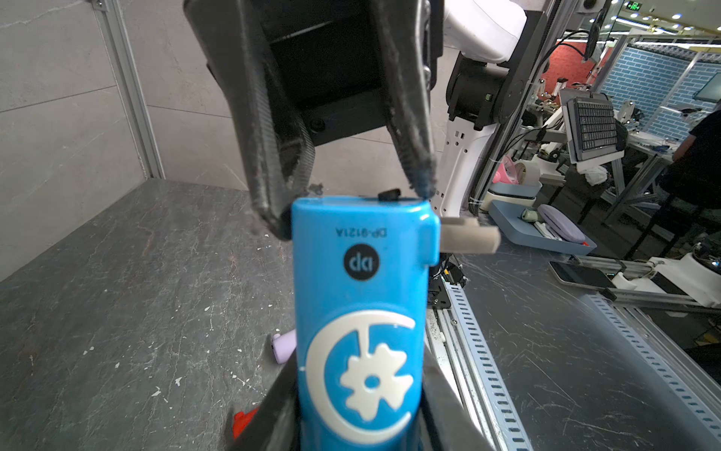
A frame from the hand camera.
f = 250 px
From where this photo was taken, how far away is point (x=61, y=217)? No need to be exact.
approximately 52 cm
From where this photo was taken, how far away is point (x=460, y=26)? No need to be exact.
approximately 27 cm
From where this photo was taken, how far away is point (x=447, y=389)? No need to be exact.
approximately 7 cm
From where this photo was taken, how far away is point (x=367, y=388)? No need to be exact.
approximately 6 cm
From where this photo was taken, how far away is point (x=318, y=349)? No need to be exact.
approximately 6 cm
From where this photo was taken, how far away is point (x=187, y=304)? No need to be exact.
approximately 44 cm
